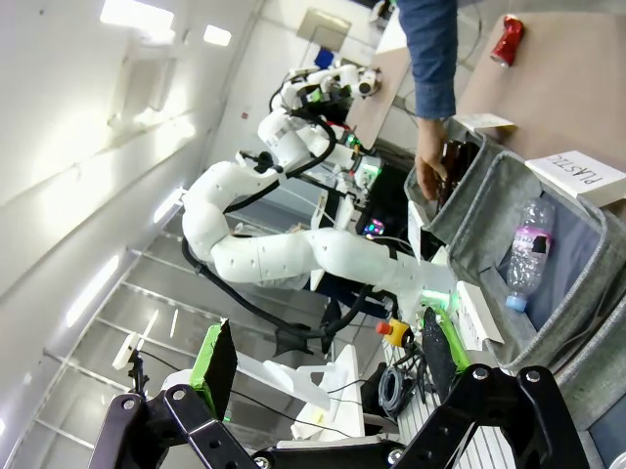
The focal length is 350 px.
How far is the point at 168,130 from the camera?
3392 mm

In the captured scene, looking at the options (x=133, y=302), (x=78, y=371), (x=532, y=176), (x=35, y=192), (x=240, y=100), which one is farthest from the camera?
(x=240, y=100)

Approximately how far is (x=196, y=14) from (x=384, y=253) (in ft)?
10.455

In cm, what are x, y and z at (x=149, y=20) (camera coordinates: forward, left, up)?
(209.7, 122.0, 164.8)

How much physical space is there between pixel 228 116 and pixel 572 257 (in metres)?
5.283

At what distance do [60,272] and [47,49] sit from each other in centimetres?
165.0

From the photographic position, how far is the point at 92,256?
2.701 meters

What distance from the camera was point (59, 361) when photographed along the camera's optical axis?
2195 mm

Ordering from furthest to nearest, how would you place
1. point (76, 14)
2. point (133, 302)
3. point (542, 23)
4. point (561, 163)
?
point (133, 302) → point (76, 14) → point (542, 23) → point (561, 163)

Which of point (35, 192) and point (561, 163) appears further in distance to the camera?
point (35, 192)

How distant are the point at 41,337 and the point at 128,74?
2102 millimetres

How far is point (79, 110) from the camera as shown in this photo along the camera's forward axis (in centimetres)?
183.5

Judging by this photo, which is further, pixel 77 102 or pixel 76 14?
pixel 77 102

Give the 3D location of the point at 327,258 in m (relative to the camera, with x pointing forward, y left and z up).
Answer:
(0.847, -0.033, -0.041)

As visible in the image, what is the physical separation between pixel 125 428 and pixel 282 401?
315.3cm

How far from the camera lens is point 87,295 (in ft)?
8.766

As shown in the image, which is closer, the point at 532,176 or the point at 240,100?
the point at 532,176

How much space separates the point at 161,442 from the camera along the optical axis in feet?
0.308

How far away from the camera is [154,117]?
2944 mm

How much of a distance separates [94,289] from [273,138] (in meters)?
2.621

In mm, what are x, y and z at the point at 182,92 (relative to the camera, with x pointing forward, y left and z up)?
(3349, 1368, 1560)

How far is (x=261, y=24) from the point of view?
172.41 inches

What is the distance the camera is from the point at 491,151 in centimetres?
57.1
